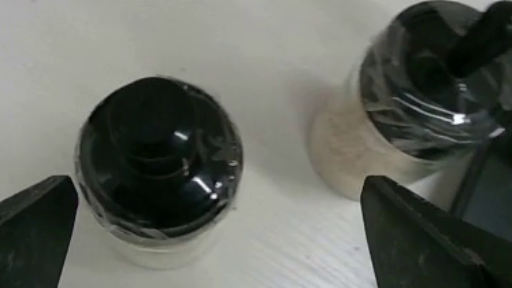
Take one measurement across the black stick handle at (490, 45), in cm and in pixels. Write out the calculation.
True span ≈ 1.4 cm
Opposite edges: (472, 26), (501, 56)
Span in pixels = sqrt((501 - 472)^2 + (56 - 26)^2) = 42 px
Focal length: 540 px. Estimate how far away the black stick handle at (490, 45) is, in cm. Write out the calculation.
Distance = focal length * true span / span in pixels = 540 * 1.4 / 42 = 18.0 cm
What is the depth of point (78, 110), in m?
0.298
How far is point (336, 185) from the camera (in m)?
0.293
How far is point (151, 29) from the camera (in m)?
0.319
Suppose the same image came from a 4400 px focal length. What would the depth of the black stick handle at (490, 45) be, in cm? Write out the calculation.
Distance = focal length * true span / span in pixels = 4400 * 1.4 / 42 = 146.7 cm
